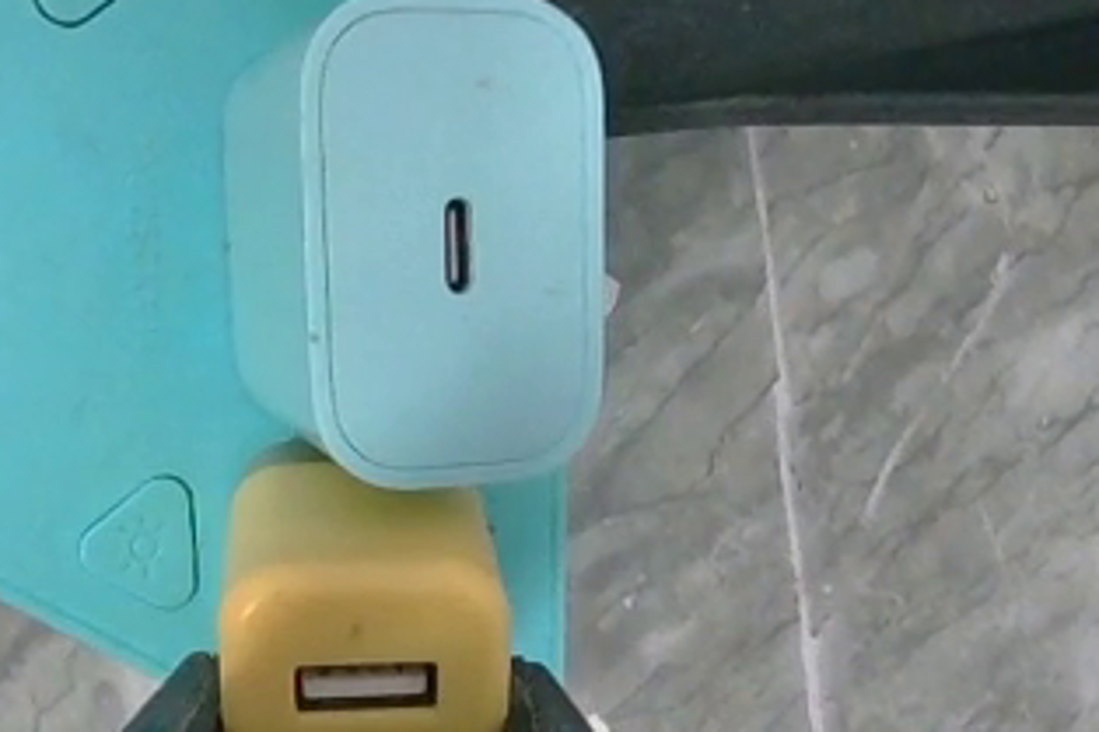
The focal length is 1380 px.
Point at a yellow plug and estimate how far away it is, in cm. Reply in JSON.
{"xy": [362, 611], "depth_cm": 12.1}
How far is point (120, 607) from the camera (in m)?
0.157
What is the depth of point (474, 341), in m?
0.120
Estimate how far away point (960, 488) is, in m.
0.221
